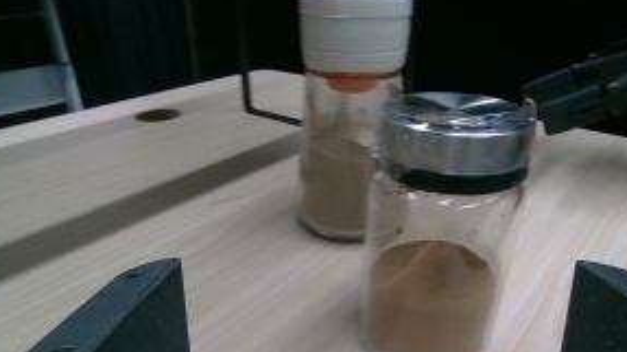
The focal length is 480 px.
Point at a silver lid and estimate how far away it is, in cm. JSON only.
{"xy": [453, 134], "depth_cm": 15.8}
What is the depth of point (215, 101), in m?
0.589
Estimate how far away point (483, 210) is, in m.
0.173
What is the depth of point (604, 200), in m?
0.367
